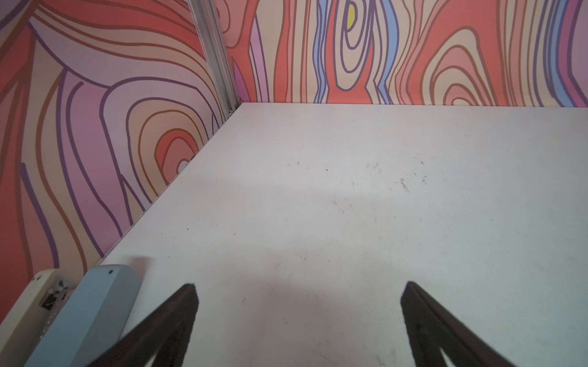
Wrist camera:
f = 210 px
Distance from the end of the fingers to the pale blue stapler-like block, please.
A: 11.5 in
B: 3.2 in
C: 6.1 in
C: 6.1 in
